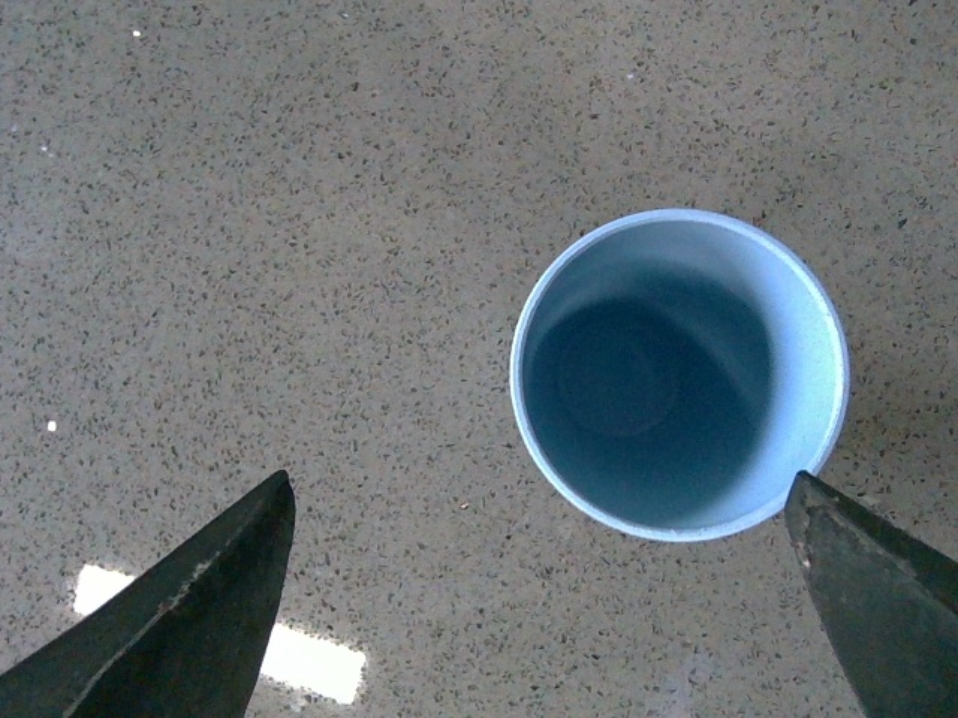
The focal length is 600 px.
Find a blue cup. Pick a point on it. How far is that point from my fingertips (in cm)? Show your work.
Where the fingertips would meet: pixel (530, 493), depth ≈ 10.2 cm
Blue cup: pixel (680, 365), depth ≈ 23.5 cm
Forward = object depth - fingertip depth = 23.5 - 10.2 = 13.3 cm
Right of the fingertips ≈ 7.1 cm
Down from the fingertips ≈ -2.2 cm
Total distance = sqrt(forward^2 + right^2 + down^2) = sqrt(13.3^2 + 7.1^2 + (-2.2)^2) = 15.2 cm
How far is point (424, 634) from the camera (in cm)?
23.6
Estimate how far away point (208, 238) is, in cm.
25.6
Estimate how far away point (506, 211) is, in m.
0.247
